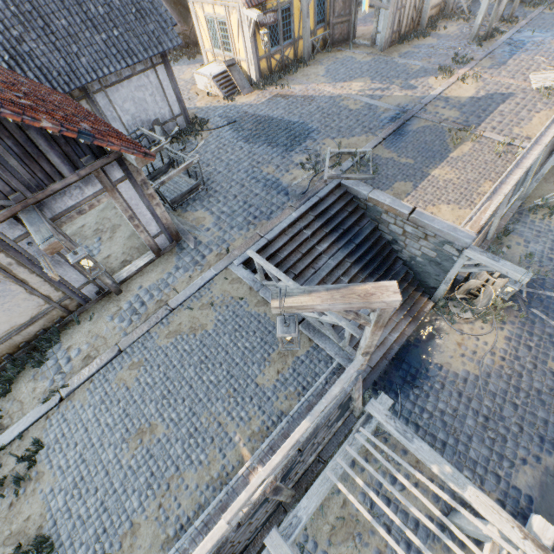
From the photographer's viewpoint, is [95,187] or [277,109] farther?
[277,109]

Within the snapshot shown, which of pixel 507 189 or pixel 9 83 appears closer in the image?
pixel 9 83

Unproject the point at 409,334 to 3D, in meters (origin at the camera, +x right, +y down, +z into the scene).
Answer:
(4.35, 1.88, 9.07)

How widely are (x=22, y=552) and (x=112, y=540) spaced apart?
4.84 feet

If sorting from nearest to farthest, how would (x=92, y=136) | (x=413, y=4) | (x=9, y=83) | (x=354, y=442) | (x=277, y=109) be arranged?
(x=92, y=136) → (x=354, y=442) → (x=9, y=83) → (x=277, y=109) → (x=413, y=4)

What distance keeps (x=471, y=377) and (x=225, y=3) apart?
55.8 feet

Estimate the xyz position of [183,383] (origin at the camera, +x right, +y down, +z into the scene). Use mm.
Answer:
(-1980, 2275, 5895)

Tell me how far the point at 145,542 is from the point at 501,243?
44.9 ft

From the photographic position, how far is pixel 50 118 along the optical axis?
430cm

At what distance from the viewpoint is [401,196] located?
8.34 meters

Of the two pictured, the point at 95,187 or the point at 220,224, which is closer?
the point at 95,187

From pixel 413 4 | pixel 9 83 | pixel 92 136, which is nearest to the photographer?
pixel 92 136

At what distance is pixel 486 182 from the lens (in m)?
8.26

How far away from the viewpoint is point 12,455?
532cm

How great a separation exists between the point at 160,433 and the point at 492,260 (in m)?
8.65

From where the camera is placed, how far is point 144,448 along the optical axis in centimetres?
529

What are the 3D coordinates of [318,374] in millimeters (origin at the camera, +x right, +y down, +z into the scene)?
(845, 2001, 5691)

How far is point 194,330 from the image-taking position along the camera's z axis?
6.58 metres

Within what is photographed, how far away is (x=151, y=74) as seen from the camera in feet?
32.8

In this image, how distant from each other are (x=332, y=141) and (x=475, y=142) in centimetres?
476

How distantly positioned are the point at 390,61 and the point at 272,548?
60.4ft

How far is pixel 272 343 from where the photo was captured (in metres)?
6.18

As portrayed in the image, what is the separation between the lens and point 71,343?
676 centimetres
